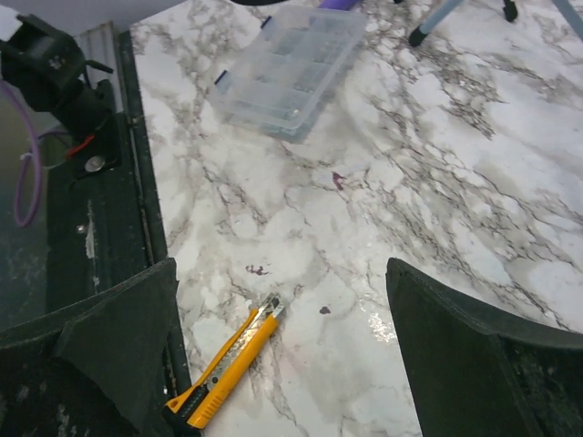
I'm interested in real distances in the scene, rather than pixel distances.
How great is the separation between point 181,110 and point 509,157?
42.7 cm

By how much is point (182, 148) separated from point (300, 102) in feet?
0.57

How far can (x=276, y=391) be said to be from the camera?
0.31m

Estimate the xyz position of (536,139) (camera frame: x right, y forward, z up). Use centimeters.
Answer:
(25.4, 37.2, 8.6)

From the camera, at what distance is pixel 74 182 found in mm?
488

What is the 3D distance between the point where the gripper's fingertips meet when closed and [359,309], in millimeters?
200

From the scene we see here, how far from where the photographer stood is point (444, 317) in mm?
89

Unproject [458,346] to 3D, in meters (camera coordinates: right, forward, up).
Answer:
(0.038, 0.082, -0.029)

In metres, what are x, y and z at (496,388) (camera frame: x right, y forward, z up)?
(0.038, 0.067, -0.032)

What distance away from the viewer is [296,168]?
421mm

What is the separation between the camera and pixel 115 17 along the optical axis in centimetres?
68.8

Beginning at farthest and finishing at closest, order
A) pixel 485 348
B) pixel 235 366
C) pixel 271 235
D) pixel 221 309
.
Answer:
1. pixel 271 235
2. pixel 221 309
3. pixel 235 366
4. pixel 485 348

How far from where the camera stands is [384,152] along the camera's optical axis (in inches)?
15.94

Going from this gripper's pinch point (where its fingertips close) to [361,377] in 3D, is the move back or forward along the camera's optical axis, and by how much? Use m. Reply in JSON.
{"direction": "forward", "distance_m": 0.151}

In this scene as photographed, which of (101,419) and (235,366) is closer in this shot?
(101,419)

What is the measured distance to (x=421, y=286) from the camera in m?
0.11

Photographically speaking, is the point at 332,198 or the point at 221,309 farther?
the point at 332,198

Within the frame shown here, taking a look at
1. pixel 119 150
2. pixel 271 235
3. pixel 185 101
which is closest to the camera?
pixel 271 235

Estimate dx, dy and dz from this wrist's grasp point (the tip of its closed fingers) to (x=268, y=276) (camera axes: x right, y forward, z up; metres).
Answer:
(-0.021, 0.214, -0.036)

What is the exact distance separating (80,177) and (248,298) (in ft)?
1.03

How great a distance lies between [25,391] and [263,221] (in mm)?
331

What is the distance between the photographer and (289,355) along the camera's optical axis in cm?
32.1

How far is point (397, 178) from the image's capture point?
0.39 m

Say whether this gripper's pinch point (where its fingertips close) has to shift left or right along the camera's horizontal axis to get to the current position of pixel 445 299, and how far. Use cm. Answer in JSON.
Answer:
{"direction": "right", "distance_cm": 4.7}

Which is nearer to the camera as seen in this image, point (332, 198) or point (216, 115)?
point (332, 198)

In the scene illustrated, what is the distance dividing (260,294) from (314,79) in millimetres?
262

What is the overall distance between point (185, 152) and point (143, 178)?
65 millimetres
